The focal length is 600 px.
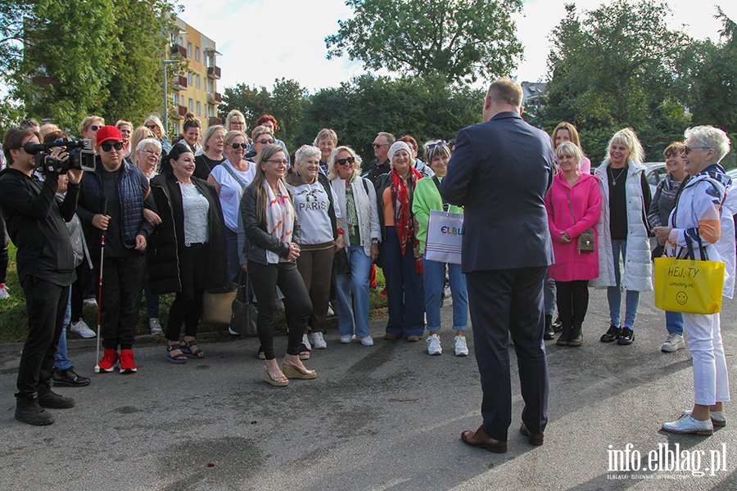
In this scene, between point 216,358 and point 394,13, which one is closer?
point 216,358

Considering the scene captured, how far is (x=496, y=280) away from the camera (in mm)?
3719

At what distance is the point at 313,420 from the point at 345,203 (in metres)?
2.85

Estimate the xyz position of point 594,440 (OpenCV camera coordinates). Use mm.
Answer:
(1461, 1264, 3904)

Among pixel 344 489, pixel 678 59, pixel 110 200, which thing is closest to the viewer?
pixel 344 489

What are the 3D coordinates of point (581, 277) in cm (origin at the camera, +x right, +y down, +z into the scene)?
(220, 33, 623)

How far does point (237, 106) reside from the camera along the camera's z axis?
68688 mm

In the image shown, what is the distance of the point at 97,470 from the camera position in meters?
3.53

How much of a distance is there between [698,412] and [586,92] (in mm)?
27340

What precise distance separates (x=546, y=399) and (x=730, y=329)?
4162 millimetres

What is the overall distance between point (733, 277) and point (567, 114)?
31134 millimetres

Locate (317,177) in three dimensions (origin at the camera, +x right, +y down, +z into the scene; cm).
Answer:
(-53, -71, 629)

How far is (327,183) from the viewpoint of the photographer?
21.0ft

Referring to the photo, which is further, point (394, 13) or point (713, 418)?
point (394, 13)

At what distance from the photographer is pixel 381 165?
8.41m

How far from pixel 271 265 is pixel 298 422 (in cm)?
145

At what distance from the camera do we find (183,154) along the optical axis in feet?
19.6

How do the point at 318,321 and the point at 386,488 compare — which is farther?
the point at 318,321

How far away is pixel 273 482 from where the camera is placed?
11.1 ft

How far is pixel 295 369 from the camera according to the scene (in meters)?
5.30

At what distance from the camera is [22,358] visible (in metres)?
4.39

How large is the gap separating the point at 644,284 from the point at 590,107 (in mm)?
24464

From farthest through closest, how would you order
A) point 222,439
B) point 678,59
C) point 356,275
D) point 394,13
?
point 394,13, point 678,59, point 356,275, point 222,439
